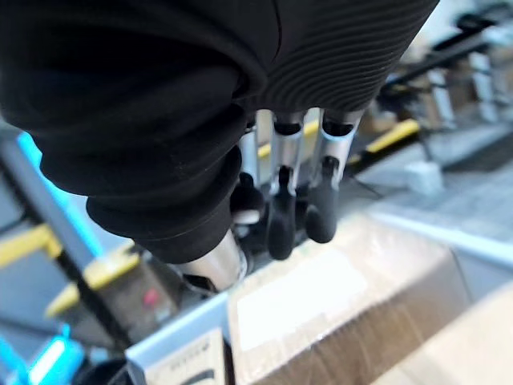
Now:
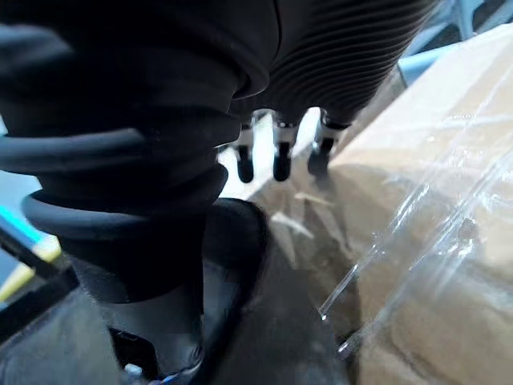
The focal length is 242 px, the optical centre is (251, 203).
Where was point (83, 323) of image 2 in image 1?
out of view
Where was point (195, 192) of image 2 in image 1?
on the gripper
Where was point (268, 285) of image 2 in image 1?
out of view
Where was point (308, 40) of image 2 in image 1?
on the gripper
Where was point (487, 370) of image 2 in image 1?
out of view
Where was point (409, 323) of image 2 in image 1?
out of view
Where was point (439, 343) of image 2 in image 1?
out of view
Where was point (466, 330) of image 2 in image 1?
out of view
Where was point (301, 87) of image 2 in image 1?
on the gripper
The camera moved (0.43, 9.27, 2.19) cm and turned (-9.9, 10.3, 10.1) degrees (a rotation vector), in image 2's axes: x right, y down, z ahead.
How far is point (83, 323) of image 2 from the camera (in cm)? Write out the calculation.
Match in image 1: out of view, so can't triangulate
Estimated depth ≈ 16.7 cm
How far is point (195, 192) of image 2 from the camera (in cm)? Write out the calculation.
Match in image 1: it moves with the camera, so can't triangulate
Estimated depth ≈ 6.2 cm
